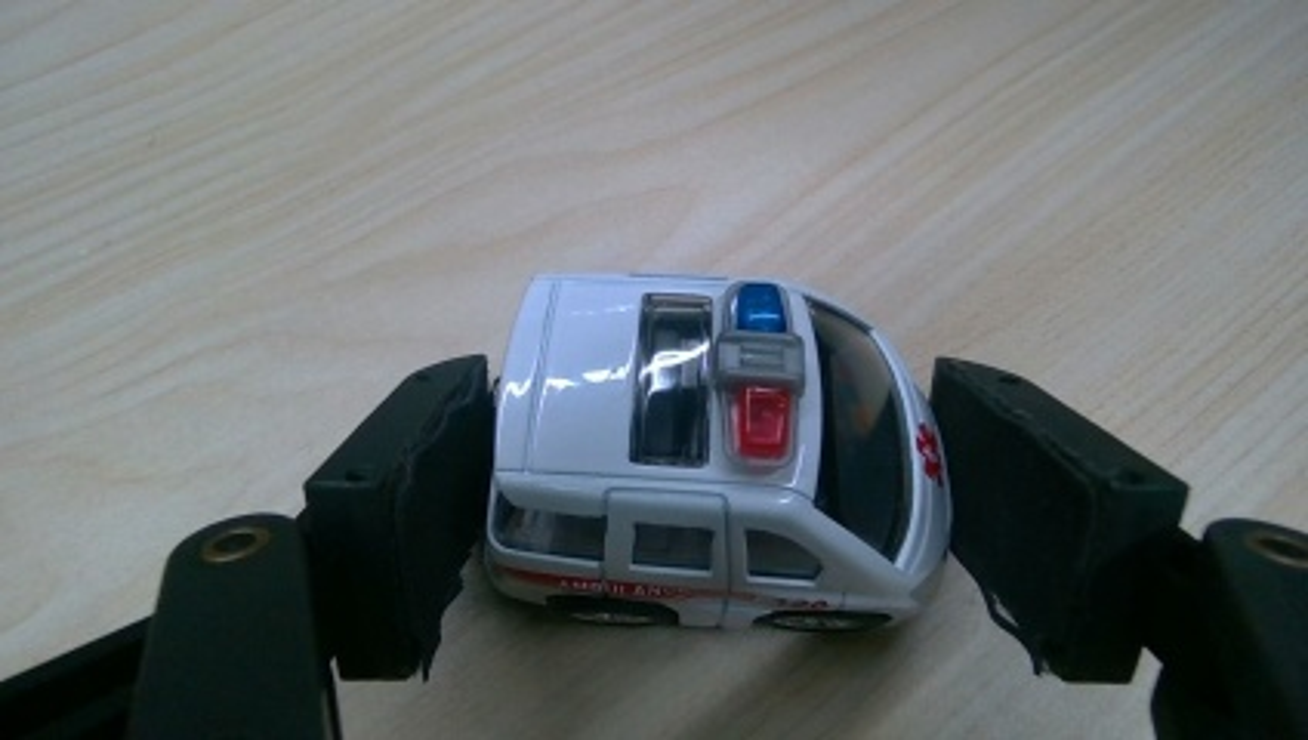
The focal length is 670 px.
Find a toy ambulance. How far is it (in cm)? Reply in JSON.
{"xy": [717, 454], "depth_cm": 7.5}
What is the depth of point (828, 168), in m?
0.140
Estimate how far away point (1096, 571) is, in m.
0.064
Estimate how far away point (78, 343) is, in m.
0.122
